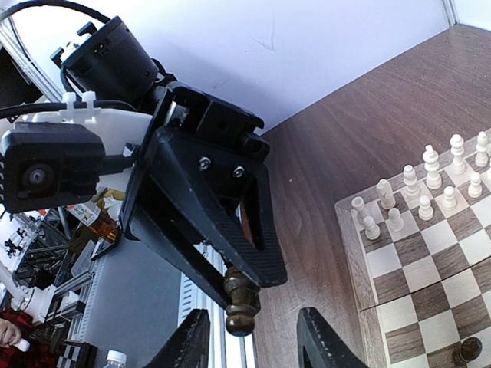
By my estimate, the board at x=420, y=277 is seven inches from the camera.
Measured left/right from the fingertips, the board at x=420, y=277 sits six inches right.
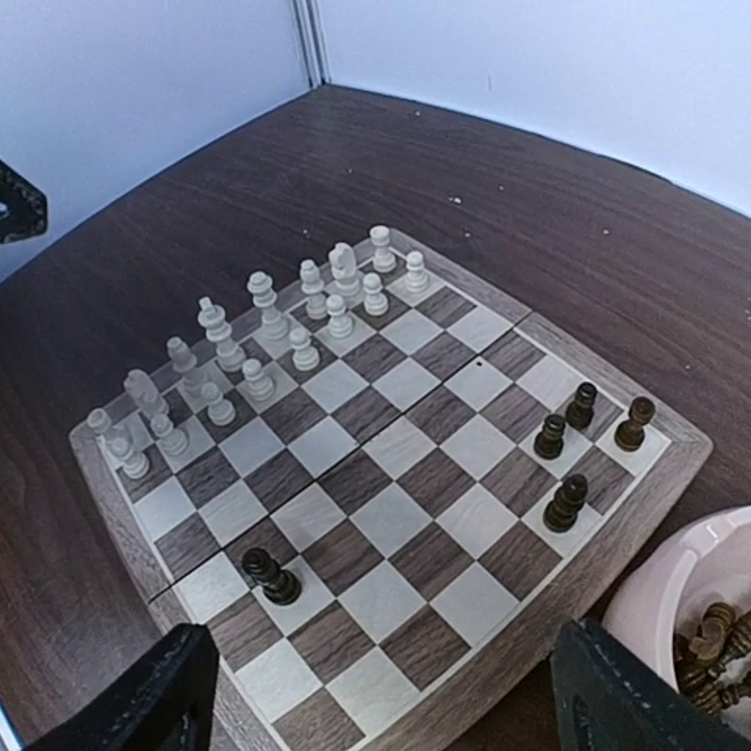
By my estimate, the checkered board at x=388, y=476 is eleven inches from the camera.
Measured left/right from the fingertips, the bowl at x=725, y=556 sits seven inches right.
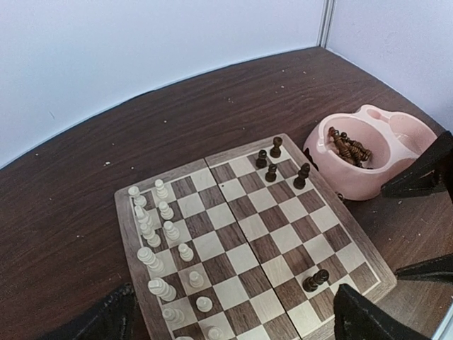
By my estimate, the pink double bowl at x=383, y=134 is fourteen inches from the camera.
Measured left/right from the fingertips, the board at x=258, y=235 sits one inch right.
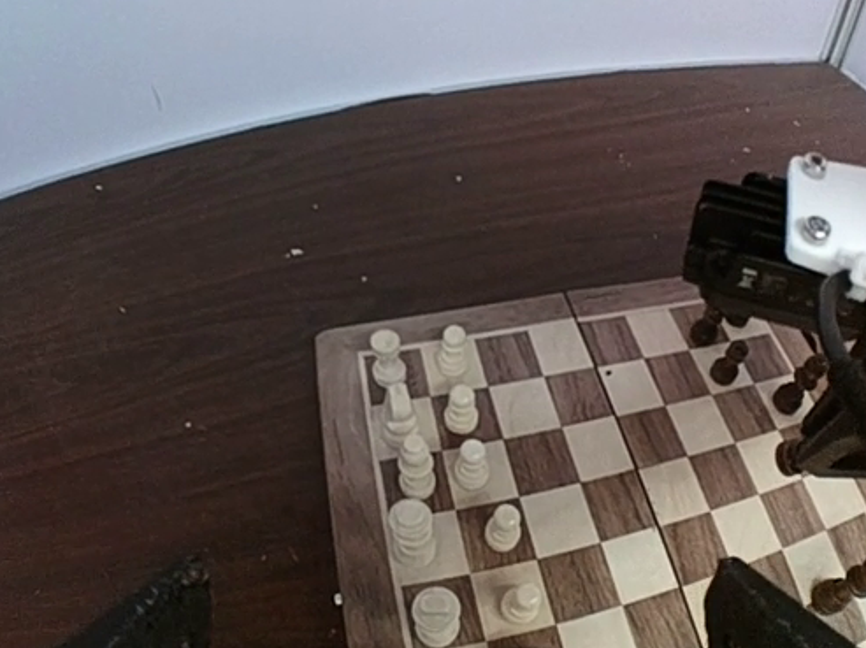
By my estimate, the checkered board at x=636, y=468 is eleven inches from the camera.
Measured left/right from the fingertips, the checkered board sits three inches right.
